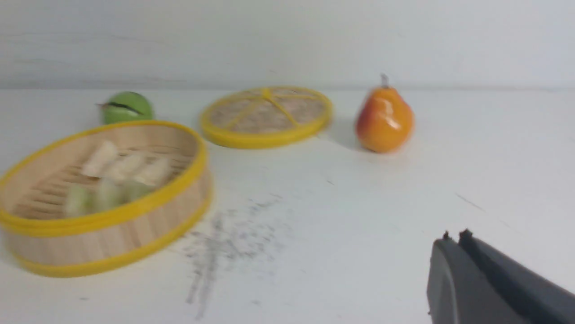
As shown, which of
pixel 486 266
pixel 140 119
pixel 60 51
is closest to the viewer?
pixel 486 266

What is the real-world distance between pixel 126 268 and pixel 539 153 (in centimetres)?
50.1

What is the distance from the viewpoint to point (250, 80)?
829mm

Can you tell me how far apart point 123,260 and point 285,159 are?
24.6 cm

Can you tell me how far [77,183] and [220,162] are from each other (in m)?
0.179

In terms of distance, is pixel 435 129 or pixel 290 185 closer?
pixel 290 185

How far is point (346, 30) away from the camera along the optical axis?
740 millimetres

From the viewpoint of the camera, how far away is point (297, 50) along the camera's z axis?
77.6cm

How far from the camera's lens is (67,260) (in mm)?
391

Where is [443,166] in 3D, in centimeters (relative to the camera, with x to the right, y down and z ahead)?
(18.4, -0.4, 51.2)

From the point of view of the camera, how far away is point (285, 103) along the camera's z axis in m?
0.658

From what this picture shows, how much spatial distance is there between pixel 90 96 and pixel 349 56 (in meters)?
0.539

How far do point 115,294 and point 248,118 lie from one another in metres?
0.328

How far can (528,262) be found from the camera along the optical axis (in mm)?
364

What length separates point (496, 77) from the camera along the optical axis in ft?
2.403

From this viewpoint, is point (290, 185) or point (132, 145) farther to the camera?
point (132, 145)

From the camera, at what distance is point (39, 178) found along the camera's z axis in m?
0.503

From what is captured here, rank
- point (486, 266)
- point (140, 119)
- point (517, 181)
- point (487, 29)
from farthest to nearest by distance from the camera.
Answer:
point (487, 29) → point (140, 119) → point (517, 181) → point (486, 266)

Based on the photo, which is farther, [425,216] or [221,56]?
[221,56]

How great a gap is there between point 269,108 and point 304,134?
81 mm

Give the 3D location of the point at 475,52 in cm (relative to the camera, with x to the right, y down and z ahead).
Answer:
(31.5, -20.5, 71.7)

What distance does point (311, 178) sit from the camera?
51.6 centimetres

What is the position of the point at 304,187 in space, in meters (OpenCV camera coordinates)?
(0.010, 0.022, 0.499)
